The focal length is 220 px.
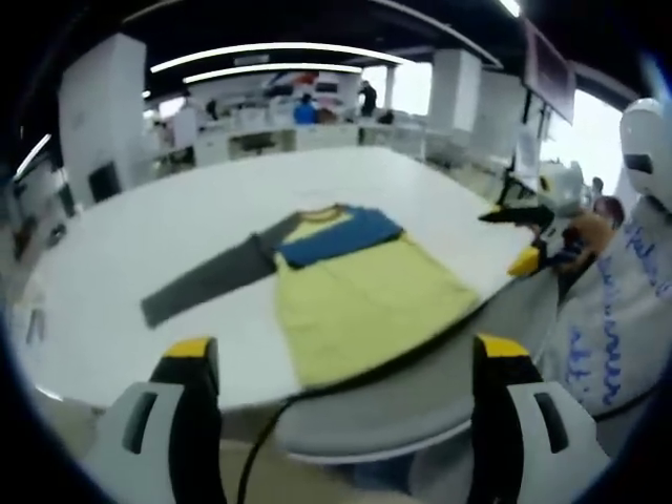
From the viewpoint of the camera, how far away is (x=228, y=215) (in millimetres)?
594

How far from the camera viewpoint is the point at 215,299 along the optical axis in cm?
35.6

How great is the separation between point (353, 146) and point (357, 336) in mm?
2721

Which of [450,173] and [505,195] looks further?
[450,173]

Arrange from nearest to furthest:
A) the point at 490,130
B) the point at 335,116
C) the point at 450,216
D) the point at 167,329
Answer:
the point at 167,329, the point at 450,216, the point at 335,116, the point at 490,130

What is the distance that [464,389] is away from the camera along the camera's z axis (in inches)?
9.76

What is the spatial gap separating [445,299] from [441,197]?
520 mm

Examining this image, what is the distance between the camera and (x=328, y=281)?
41.4 cm

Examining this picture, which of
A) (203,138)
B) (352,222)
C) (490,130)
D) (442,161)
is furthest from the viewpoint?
(490,130)

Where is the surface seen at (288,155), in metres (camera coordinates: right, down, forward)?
(-0.299, -0.486, 1.113)

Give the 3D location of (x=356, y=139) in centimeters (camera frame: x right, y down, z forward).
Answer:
(16.3, -135.7, 261.1)

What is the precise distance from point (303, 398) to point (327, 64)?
757.7 cm

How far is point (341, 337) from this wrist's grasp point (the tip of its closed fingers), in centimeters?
21.6

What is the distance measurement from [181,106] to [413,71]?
5.66 m

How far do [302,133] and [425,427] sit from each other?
2664 millimetres

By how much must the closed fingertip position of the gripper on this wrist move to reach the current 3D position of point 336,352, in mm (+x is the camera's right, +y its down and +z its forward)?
(-8, 104, 175)

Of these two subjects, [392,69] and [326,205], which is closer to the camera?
[326,205]

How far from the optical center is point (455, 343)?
318 millimetres

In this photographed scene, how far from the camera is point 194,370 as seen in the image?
0.06 m

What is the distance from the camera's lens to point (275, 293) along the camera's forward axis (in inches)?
14.87

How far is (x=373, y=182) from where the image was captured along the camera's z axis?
2.782 feet

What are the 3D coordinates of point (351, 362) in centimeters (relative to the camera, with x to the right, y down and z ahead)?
(1.1, 16.6, 28.7)

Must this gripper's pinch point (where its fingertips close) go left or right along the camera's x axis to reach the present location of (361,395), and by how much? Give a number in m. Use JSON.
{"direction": "right", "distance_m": 0.027}

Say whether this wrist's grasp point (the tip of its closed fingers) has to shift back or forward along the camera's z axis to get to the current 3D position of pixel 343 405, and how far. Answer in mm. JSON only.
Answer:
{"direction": "forward", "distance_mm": 115}

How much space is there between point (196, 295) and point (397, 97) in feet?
22.09

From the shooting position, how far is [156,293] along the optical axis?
0.34 m

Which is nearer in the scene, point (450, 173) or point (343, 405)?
point (343, 405)
